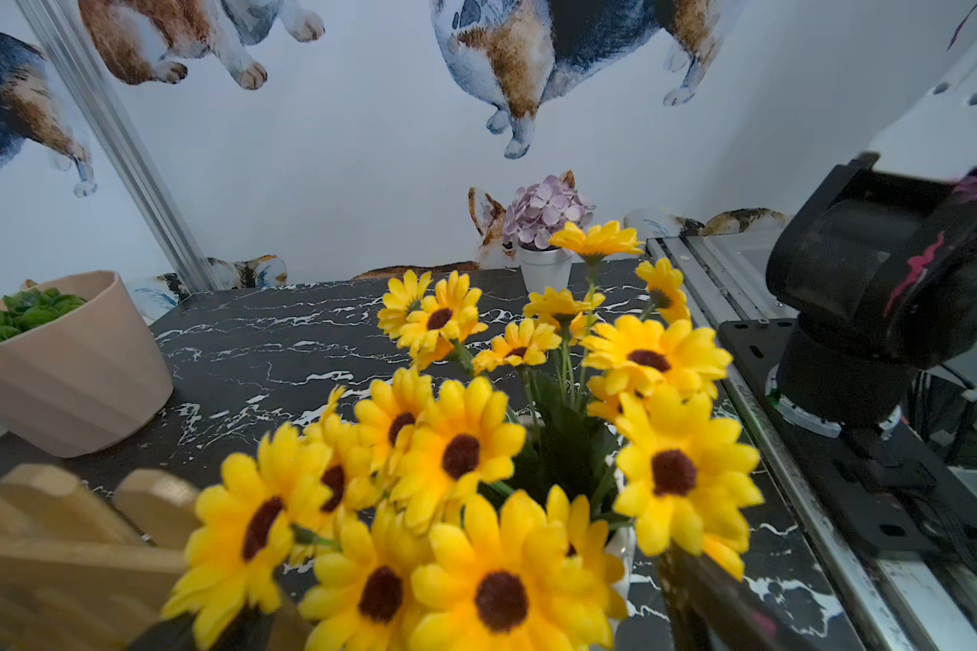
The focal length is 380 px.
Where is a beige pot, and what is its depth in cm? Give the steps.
Pixel: (74, 384)
Endpoints: (28, 331), (110, 444)
Span in the image = sqrt((110 - 28)^2 + (444 - 331)^2) = 140 px
Physical span: about 11.5 cm
Distance = focal length * physical span / span in the image = 380 * 11.5 / 140 = 31.2 cm
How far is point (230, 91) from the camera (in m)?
0.502
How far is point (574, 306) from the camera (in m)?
0.167
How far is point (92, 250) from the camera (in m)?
0.524
